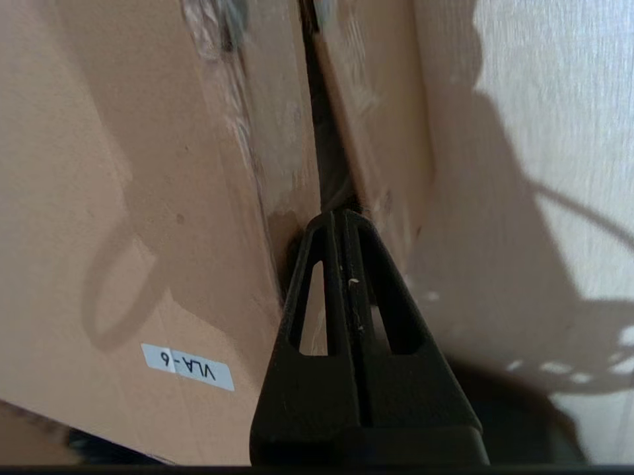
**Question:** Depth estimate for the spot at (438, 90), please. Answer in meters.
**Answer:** 0.264 m.

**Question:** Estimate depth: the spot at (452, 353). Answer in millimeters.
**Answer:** 422 mm.

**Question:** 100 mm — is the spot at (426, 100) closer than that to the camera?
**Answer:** No.

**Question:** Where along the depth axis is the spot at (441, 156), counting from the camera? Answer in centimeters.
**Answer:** 29.3 cm.

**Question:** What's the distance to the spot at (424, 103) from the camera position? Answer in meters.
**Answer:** 0.263 m.

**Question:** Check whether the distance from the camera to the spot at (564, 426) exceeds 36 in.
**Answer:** No.

